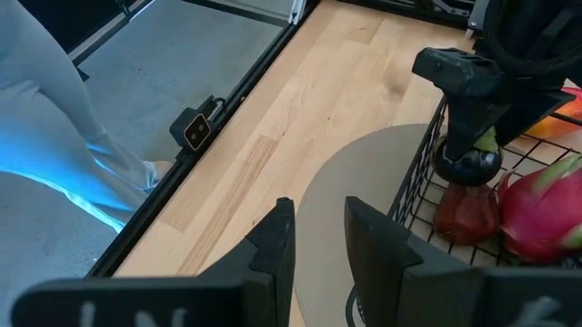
Are the camera and the spot at (193, 201) separated by more than 20 cm?
Yes.
The red-brown fruit at (464, 218) vs the spot at (159, 254): is the first one nearer the camera?
Yes.
Determine the additional camera distance of the spot at (185, 256) over the spot at (121, 313).
Approx. 33 cm.
